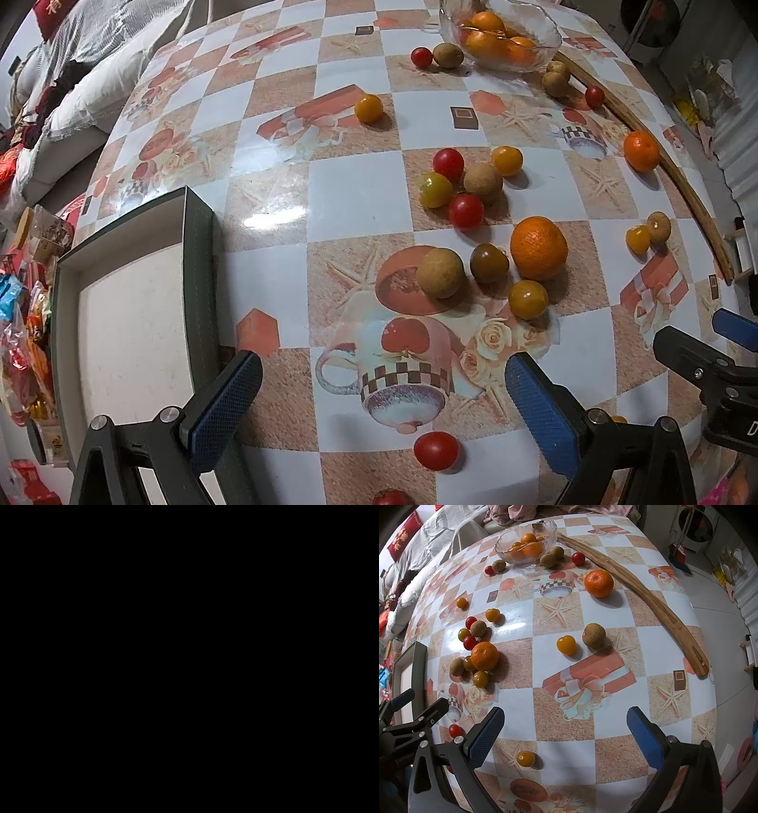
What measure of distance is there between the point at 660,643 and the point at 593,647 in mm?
89

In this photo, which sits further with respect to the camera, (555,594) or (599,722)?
(555,594)

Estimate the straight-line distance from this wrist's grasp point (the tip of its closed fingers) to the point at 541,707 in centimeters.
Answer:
4.3

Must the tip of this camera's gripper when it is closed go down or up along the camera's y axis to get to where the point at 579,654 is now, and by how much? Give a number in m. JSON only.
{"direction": "up", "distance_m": 0.051}

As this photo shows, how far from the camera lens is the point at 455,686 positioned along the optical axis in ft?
0.602

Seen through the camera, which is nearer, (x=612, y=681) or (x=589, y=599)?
(x=612, y=681)

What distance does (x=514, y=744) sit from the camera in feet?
0.506

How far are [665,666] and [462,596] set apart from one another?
1.269 feet

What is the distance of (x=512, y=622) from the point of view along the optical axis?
0.191 meters

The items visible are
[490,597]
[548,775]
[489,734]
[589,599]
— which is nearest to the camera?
[489,734]

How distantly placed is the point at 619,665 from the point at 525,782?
0.623 feet

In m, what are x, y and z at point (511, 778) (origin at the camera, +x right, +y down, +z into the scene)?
(-0.072, 0.150, 0.143)

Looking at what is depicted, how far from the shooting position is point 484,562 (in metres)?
0.250

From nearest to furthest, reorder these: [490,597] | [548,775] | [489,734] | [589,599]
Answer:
[489,734]
[548,775]
[589,599]
[490,597]

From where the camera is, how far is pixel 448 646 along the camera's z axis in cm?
20.4

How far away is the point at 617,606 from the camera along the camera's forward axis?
0.175 metres

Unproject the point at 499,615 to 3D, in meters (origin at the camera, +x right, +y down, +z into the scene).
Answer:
(-0.100, -0.078, 0.198)

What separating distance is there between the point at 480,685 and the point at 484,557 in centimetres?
34.3

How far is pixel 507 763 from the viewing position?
0.490 ft

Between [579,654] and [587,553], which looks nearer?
[579,654]

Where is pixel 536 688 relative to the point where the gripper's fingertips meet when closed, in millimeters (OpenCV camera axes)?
(-34, -12, 37)

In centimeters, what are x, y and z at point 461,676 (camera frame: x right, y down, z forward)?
(-16.1, 1.6, 18.5)

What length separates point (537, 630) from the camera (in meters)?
0.182

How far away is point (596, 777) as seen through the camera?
133 millimetres

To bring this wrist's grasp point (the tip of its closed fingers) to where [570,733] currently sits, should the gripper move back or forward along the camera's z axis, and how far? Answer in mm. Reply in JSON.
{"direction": "forward", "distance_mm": 20}

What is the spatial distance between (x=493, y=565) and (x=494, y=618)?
0.134 m

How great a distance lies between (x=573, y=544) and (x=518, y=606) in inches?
6.69
